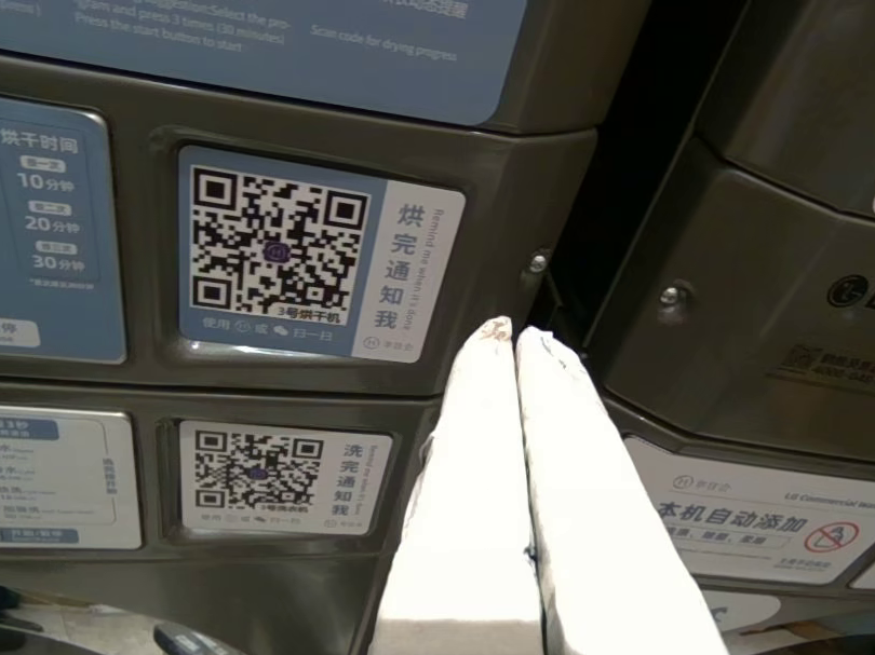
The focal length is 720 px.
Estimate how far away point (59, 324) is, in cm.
26.9
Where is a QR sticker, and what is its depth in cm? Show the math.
Location: (278, 230)
Edge pixels: (190, 236), (360, 257)
Apparent span = sqrt((360 - 190)^2 + (257 - 236)^2) = 171 px
Actual span: about 6.1 cm
Depth = focal length * actual span / apparent span = 720 * 6.1 / 171 = 25.7 cm
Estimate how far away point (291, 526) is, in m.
0.392
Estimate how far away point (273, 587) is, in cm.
43.6
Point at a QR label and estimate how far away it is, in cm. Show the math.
Location: (278, 478)
Edge pixels: (185, 476), (379, 490)
Apparent span = sqrt((379 - 185)^2 + (490 - 476)^2) = 195 px
Actual span: about 9.7 cm
Depth = focal length * actual span / apparent span = 720 * 9.7 / 195 = 35.8 cm
